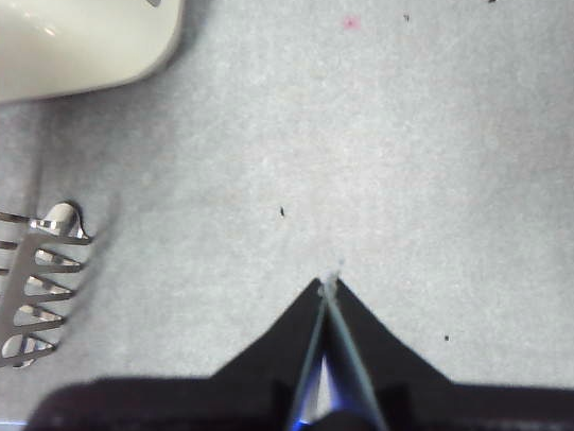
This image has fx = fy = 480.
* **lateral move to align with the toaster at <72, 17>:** 138 mm left.
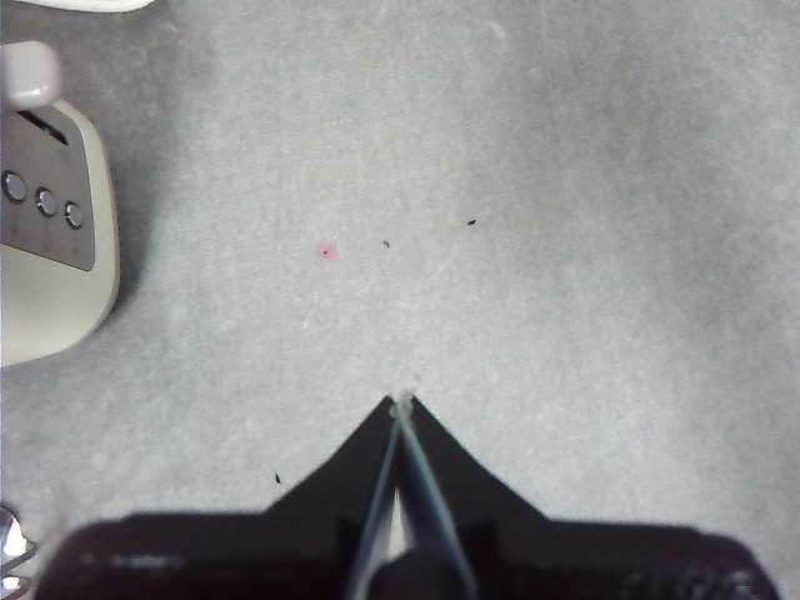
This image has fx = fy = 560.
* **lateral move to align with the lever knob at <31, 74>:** 152 mm left.
